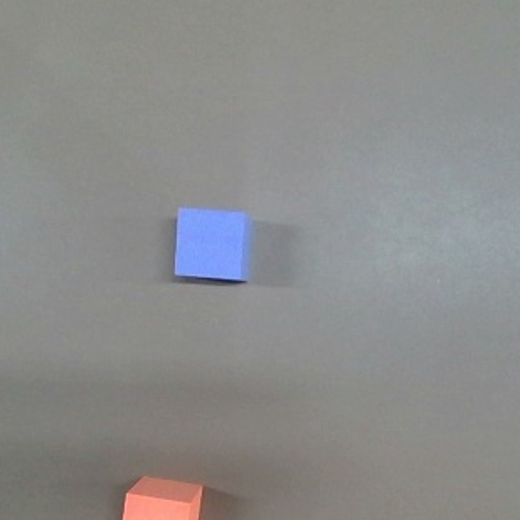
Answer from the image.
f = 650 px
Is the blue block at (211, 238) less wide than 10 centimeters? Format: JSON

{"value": true}

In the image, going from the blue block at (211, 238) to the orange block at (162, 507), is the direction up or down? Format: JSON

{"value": "down"}

